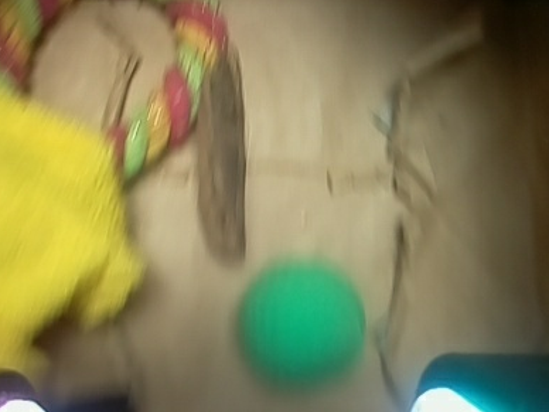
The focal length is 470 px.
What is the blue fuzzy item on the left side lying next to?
The fuzzy item on the left is yellow, not blue, and it lies next to a multicolored rope ring.
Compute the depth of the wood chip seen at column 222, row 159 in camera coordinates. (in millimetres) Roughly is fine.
163 millimeters
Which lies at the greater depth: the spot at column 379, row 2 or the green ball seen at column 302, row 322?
the spot at column 379, row 2
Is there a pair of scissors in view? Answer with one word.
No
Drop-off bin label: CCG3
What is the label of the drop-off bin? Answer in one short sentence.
The drop-off bin is labeled CCG3.
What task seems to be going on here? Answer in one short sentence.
The gripper seems to be moving over scattered objects, perhaps to pick one up.
